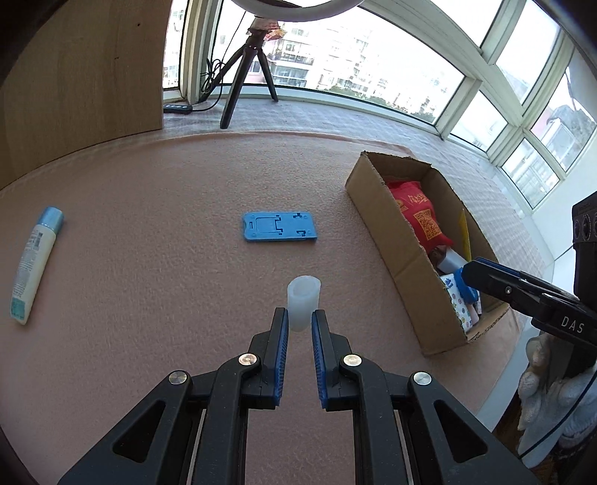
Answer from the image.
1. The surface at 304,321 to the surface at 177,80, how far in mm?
545
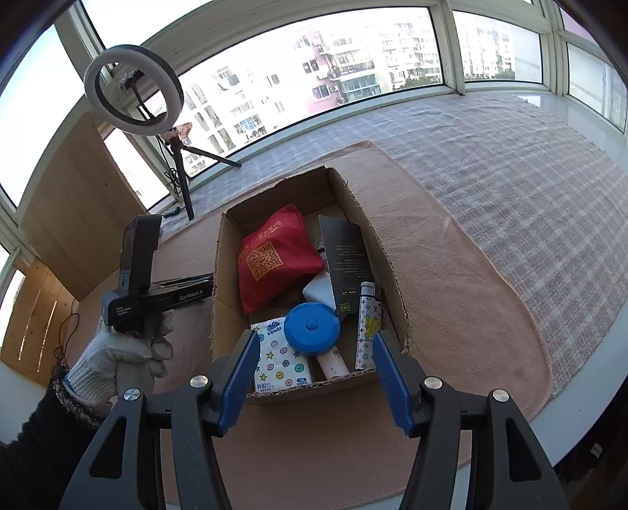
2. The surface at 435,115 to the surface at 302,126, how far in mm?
346
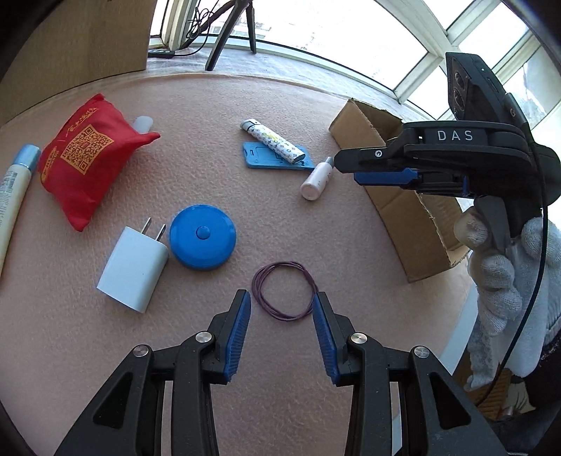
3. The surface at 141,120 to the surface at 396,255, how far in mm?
330
